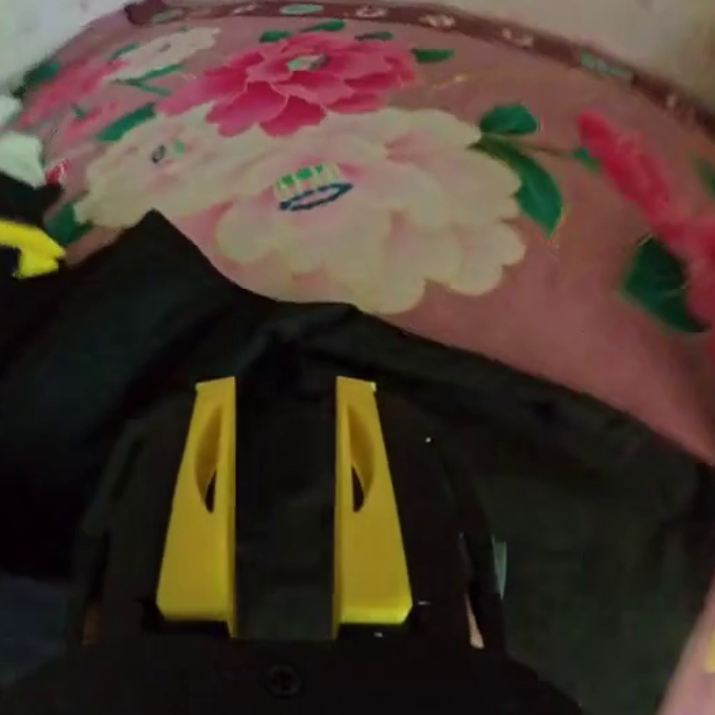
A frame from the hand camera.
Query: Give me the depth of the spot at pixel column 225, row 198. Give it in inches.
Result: Roughly 19.3 in.
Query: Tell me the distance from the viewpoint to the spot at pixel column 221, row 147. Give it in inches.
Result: The camera is 22.2 in from the spot at pixel column 221, row 147.
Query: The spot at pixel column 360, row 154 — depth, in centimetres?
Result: The depth is 53.0 cm.
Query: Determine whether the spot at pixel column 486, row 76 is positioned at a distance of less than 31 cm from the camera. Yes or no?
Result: no
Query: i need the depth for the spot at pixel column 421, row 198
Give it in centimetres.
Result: The camera is 47.5 cm from the spot at pixel column 421, row 198.
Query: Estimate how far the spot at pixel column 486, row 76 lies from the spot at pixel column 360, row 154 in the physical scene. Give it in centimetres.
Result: It's about 45.5 cm.
